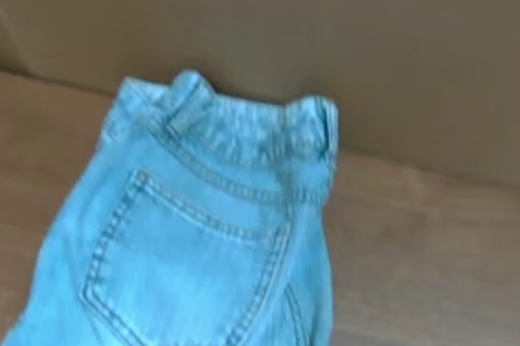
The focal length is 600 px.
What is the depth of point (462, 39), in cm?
37.7
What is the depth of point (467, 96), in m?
0.423
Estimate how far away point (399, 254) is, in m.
0.487
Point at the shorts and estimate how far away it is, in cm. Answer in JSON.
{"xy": [168, 339], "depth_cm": 40.5}
